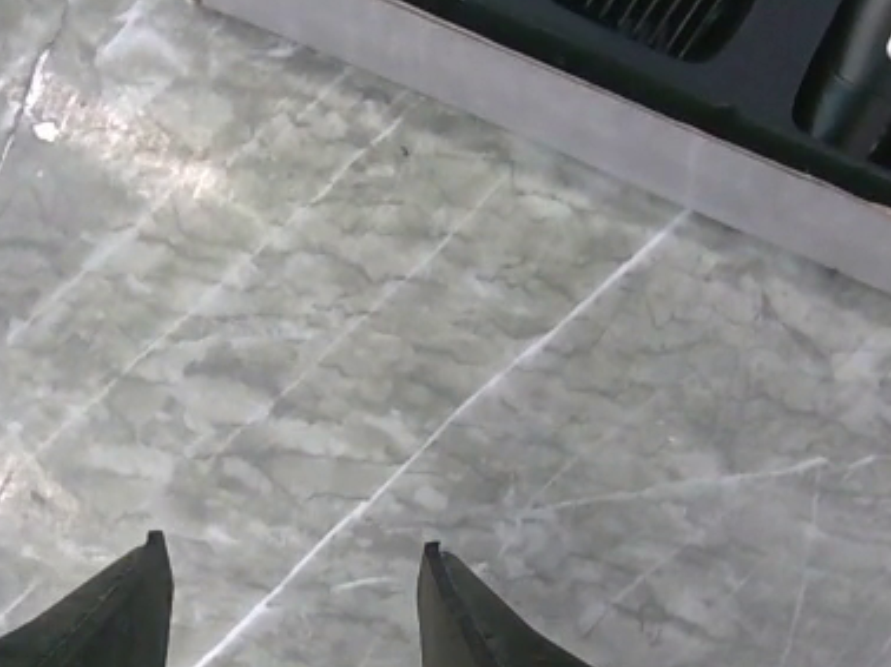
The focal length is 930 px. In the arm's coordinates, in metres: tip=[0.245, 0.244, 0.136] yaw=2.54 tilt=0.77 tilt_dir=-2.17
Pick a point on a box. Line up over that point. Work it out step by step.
Box: pixel (298, 1)
Going straight down, the gripper lands at: (312, 476)
Gap right in the picture ≈ -0.001 m
Gap up in the picture ≈ 0.122 m
Picture right, in the arm's axes = (cos(yaw), sin(yaw)) = (cos(2.54), sin(2.54)) = (-0.824, 0.566)
Picture up, in the arm's axes = (-sin(yaw), cos(yaw)) = (-0.566, -0.824)
Move = gap right * picture right + gap up * picture up = -0.001 * (-0.824, 0.566) + 0.122 * (-0.566, -0.824) = (-0.068, -0.101) m
Target = tip + move = (0.245, 0.244) + (-0.068, -0.101) = (0.177, 0.143) m
Length of the move = sqrt((-0.068)^2 + (-0.101)^2) = 0.122 m
Lined up already (within 0.02 m)? 0.122 >= 0.02, so no
